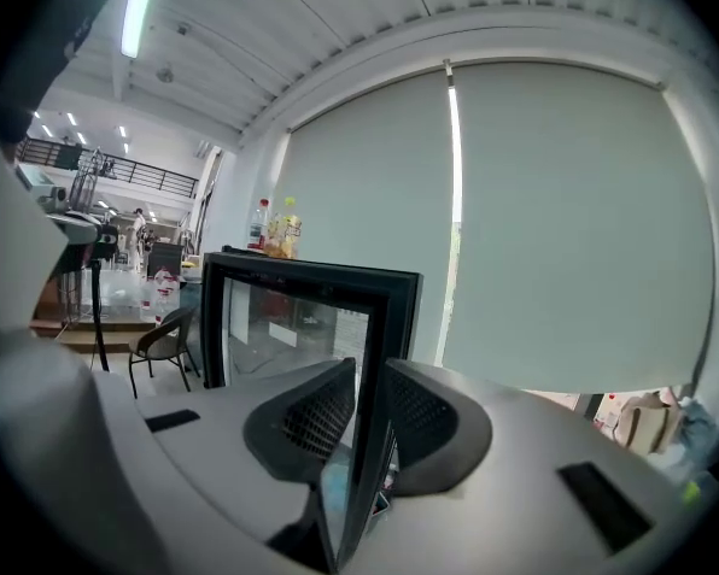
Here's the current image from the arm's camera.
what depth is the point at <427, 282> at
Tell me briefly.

Maybe 850 mm.

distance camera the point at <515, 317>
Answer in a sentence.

That's 623 mm.

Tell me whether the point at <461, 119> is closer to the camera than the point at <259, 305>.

No

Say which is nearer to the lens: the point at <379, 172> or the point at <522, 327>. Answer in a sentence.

That's the point at <522, 327>.

